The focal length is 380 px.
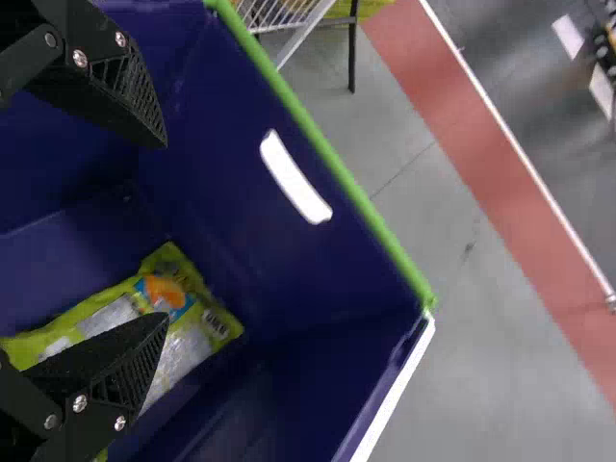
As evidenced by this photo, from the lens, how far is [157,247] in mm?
515

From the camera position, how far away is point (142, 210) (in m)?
0.523

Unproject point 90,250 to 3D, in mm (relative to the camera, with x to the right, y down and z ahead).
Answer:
(-279, 28, 475)

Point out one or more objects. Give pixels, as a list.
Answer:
- snack bag (192,331)

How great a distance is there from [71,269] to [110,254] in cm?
4.6

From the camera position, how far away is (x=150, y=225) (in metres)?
0.521

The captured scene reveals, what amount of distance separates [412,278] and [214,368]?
0.299 metres

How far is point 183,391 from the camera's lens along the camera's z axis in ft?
1.507

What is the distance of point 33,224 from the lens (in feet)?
1.479

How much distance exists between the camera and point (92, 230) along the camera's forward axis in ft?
1.586

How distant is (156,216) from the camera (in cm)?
52.8

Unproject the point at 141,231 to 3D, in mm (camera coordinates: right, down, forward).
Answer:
(-231, 4, 514)

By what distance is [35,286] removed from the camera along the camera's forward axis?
0.433 meters
